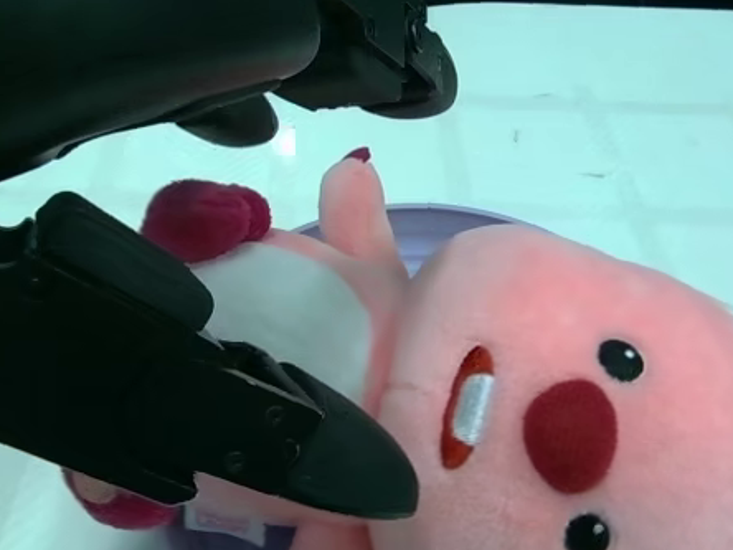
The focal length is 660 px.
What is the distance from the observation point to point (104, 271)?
0.087 meters

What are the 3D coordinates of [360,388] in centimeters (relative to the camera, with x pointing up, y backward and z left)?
(-2.6, -15.4, 0.2)

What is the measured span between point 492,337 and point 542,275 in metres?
0.020

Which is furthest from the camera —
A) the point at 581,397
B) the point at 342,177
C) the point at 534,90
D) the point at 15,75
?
the point at 534,90

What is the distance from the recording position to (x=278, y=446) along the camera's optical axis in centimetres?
10.1

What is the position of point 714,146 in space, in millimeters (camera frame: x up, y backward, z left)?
(72, -370, -194)

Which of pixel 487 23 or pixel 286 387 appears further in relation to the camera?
pixel 487 23

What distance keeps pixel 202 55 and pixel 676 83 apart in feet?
1.342

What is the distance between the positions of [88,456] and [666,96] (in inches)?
15.83

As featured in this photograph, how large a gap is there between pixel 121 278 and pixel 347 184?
10.9cm

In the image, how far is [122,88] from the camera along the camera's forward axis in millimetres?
64

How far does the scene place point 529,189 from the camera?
337 mm

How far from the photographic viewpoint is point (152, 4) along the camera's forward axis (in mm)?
64

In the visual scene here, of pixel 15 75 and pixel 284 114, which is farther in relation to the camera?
pixel 284 114

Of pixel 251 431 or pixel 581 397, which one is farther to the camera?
pixel 581 397

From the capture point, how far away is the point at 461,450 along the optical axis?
0.142 m

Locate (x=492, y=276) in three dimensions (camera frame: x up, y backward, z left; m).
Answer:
(0.000, -0.155, -0.029)

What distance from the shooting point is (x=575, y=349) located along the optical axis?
0.479 ft

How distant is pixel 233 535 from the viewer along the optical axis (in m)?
0.206

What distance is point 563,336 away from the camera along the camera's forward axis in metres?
0.147

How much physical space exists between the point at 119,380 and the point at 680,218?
31.2 cm

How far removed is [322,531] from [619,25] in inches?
16.41

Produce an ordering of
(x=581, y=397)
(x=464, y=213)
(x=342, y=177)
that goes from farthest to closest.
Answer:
(x=464, y=213) → (x=342, y=177) → (x=581, y=397)
